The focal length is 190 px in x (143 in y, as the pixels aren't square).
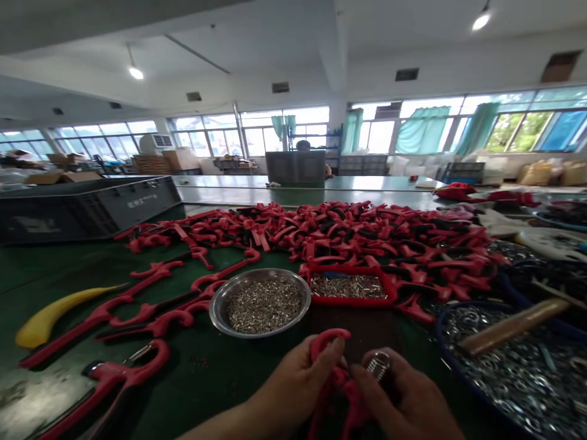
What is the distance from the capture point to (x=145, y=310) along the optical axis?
38.6 centimetres

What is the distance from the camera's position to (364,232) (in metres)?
0.541

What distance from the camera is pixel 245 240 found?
656mm

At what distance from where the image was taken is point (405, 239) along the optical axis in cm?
60.6

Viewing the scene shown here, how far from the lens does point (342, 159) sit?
207.74 inches

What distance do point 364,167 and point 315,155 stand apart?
3.514m

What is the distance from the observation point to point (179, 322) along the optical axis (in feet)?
1.183

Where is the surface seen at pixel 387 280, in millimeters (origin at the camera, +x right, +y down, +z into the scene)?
(211, 177, 411)

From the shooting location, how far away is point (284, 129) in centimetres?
551.2

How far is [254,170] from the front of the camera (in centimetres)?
591.1

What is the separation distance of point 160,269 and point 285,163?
1758 mm

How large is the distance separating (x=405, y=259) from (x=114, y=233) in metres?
1.023

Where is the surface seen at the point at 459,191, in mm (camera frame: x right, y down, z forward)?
(1093, -247, 1202)

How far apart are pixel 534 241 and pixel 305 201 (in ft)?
4.081

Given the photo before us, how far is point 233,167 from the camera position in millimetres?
6666

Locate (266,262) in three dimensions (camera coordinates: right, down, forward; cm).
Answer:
(-7.9, 16.8, 56.9)
